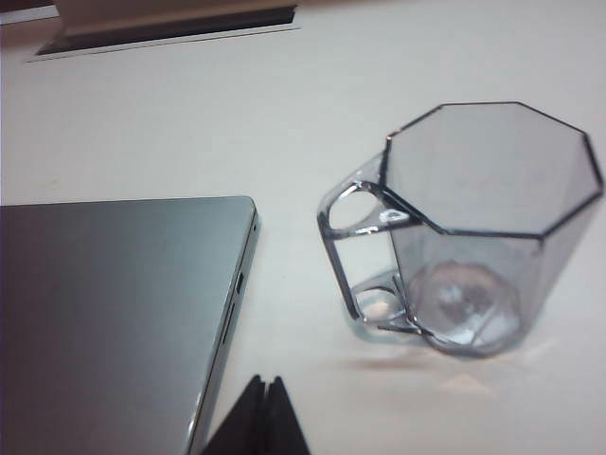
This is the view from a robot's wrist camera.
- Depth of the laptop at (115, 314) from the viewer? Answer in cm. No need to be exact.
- Its depth is about 25 cm.
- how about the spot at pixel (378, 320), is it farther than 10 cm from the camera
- yes
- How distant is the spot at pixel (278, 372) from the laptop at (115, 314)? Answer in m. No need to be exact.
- I get 0.10 m.
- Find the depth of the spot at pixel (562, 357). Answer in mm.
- It's 212 mm away.
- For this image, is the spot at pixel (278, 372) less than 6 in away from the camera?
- no
